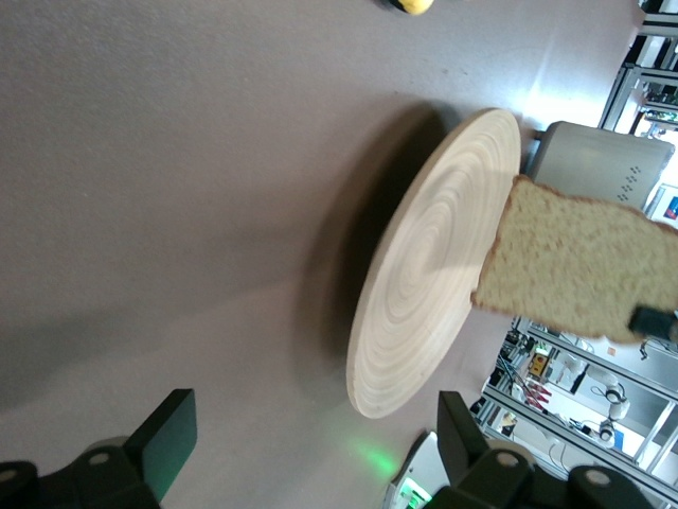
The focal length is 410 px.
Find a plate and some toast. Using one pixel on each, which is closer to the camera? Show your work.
Plate: at (424, 286), depth ≈ 43.5 cm
Toast: at (572, 270), depth ≈ 28.7 cm
Comparison: 28.7 < 43.5
Answer: toast
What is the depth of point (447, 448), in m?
0.135
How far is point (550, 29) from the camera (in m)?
0.494
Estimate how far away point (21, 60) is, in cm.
11.6
